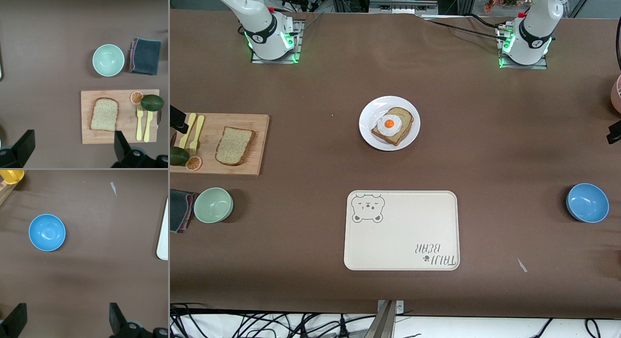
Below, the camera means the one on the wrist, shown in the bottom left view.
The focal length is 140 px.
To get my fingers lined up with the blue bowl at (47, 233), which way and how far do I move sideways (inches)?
4.2 inches to the left
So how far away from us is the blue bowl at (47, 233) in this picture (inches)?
21.4 inches
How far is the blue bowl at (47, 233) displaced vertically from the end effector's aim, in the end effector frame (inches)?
4.2 inches up
